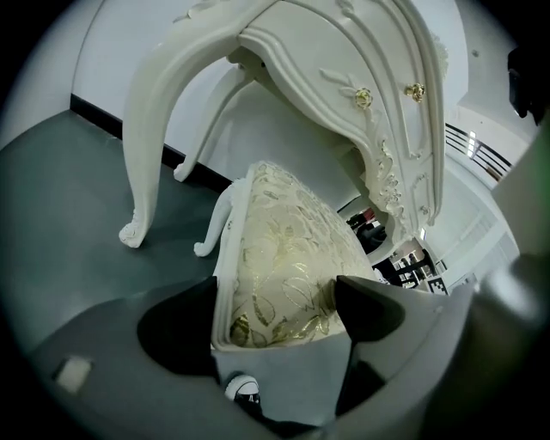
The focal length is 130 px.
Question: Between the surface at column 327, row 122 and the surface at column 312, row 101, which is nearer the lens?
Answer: the surface at column 312, row 101

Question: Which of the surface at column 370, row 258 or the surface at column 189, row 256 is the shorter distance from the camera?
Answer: the surface at column 189, row 256

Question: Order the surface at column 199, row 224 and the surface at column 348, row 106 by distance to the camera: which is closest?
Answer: the surface at column 348, row 106

